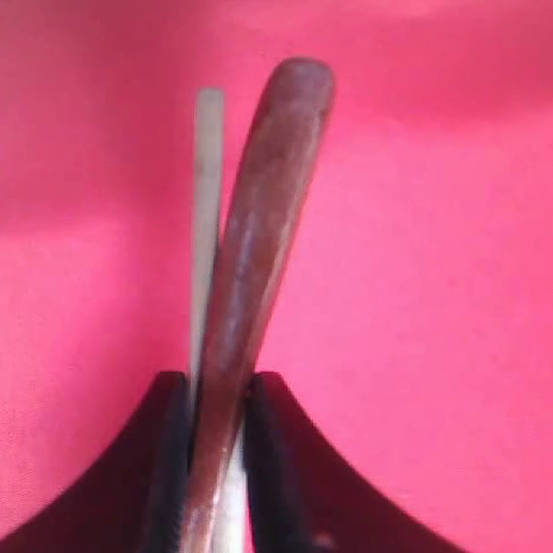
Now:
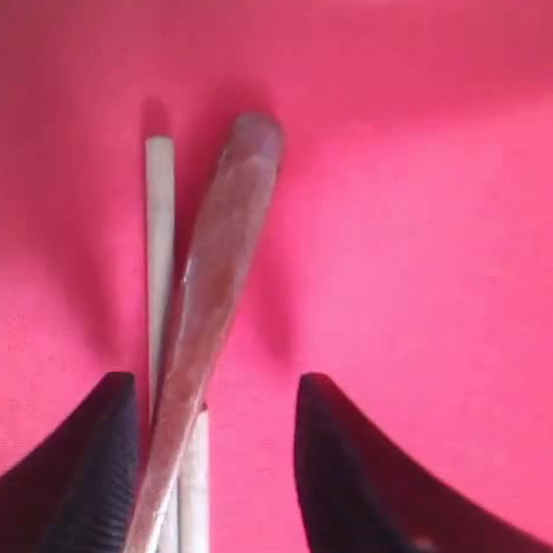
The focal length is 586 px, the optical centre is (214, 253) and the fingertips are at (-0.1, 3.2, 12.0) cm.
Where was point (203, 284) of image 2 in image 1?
[242, 244]
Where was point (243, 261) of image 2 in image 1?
[283, 221]
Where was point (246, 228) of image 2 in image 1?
[284, 184]
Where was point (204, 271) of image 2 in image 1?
[245, 234]
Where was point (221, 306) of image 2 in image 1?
[260, 271]
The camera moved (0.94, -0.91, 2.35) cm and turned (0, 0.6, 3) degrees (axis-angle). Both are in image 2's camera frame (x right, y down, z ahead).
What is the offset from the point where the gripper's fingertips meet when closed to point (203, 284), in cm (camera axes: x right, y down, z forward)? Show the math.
Match in image 1: (242, 244)
Lens distortion: small
Without the rotation = (242, 244) rotated by (0, -0.6, -3) degrees = (235, 243)
Shift in y = 243 - 284 = -41 px
Pixels from centre = 243 - 253 = -10 px
Depth = (focal length * move down - pixels from centre * move ahead) / shift = (586 * (-0.91) - (-10) * 2.35) / (-41) = (-533.26 - (-23.5)) / (-41) = -509.76 / (-41) = 12.4 cm
Right of the camera = (x - centre x) * depth / focal length = (203 - 214) * 12.4 / 586 = -0.2 cm
Down from the camera = (y - centre y) * depth / focal length = (284 - 253) * 12.4 / 586 = 0.7 cm
From the fingertips = (right, down, depth) - fingertips = (-0.2, 0.7, 12.4) - (-0.1, 3.2, 12.0) = (-0.1, -2.5, 0.4) cm
Between the fingers? no
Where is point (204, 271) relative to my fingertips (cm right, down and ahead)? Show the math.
Match in image 1: (245, 234)
Lens distortion: small
Without the rotation = (245, 234) rotated by (0, -0.6, -3) degrees = (238, 233)
Shift in y = 233 - 271 = -38 px
Pixels from centre = 233 - 253 = -20 px
Depth = (focal length * move down - pixels from centre * move ahead) / shift = (586 * (-0.91) - (-20) * 2.35) / (-38) = (-533.26 - (-47)) / (-38) = -486.26 / (-38) = 12.8 cm
Right of the camera = (x - centre x) * depth / focal length = (204 - 214) * 12.8 / 586 = -0.2 cm
Down from the camera = (y - centre y) * depth / focal length = (271 - 253) * 12.8 / 586 = 0.4 cm
From the fingertips = (right, down, depth) - fingertips = (-0.2, 0.4, 12.8) - (-0.1, 3.2, 12.0) = (-0.1, -2.8, 0.8) cm
Between the fingers? no
